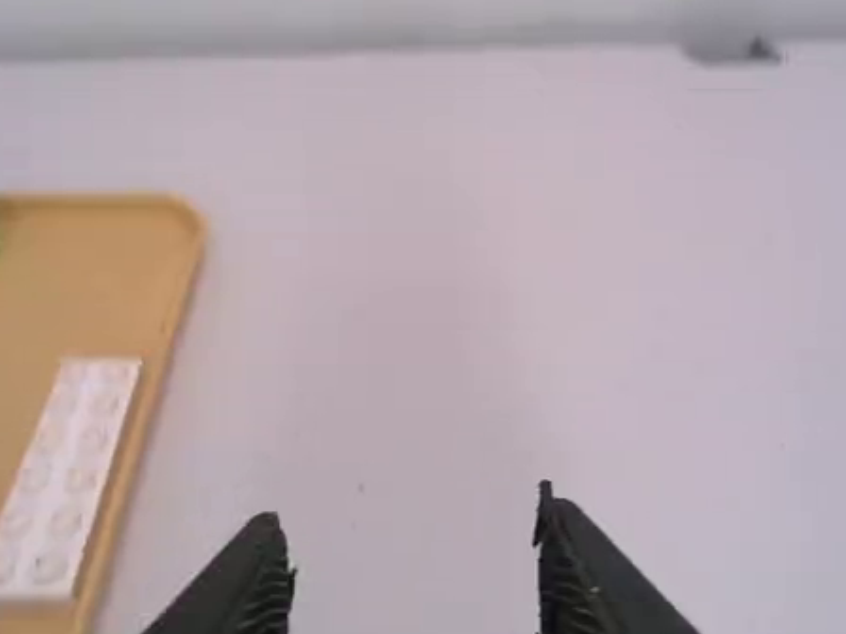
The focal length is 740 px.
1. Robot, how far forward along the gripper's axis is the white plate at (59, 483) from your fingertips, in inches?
5.0 inches
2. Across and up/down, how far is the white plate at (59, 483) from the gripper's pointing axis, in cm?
left by 12.1 centimetres, down by 10.3 centimetres
